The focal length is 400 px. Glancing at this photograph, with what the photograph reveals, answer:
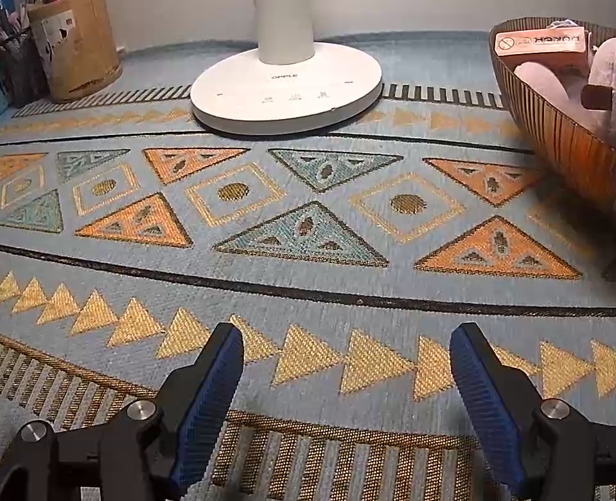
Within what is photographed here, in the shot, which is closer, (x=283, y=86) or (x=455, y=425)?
(x=455, y=425)

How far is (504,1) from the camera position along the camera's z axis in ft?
0.951

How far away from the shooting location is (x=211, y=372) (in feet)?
0.300

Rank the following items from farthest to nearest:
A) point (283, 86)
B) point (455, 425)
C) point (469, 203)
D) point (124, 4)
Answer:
point (124, 4) → point (283, 86) → point (469, 203) → point (455, 425)

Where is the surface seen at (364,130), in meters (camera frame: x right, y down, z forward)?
(0.038, -0.082, 0.262)

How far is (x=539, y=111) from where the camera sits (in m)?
0.150

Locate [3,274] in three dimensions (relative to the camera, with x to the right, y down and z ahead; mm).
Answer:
(-197, 19, 200)

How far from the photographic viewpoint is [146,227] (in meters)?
0.215

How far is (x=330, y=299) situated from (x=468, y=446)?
85mm

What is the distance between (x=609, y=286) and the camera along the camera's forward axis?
6.15 inches

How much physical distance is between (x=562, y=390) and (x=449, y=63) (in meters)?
0.313

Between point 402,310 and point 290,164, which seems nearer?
point 402,310

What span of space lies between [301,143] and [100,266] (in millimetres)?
148

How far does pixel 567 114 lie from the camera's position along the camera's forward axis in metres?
0.163

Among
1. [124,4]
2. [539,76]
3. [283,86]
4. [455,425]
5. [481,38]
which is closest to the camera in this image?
[455,425]

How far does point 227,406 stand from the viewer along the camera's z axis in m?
0.098

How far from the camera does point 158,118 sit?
1.000ft

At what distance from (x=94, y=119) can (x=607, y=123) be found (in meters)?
0.392

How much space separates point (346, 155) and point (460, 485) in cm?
19.4

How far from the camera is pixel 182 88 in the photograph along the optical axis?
341 millimetres

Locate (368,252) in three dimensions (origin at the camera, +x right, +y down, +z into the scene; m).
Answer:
(0.029, 0.001, 0.188)

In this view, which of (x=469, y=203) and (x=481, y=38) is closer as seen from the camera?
(x=469, y=203)

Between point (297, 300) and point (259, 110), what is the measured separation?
0.487 feet
